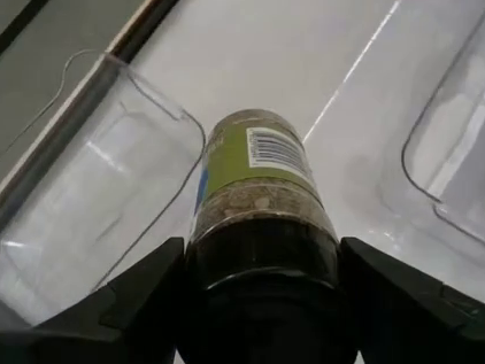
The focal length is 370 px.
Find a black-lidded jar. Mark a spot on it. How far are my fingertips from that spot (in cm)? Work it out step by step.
Where the fingertips would meet: pixel (264, 253), depth ≈ 11.0 cm
Black-lidded jar: pixel (266, 333), depth ≈ 8.3 cm
Forward = object depth - fingertip depth = 8.3 - 11.0 = -2.7 cm
Right of the fingertips ≈ -0.2 cm
Down from the fingertips ≈ 1.3 cm
Distance = √(forward² + right² + down²) = √((-2.7)² + (-0.2)² + 1.3²) = 3.0 cm
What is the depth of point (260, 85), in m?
0.45
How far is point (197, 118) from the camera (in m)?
0.45
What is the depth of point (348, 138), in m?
0.42
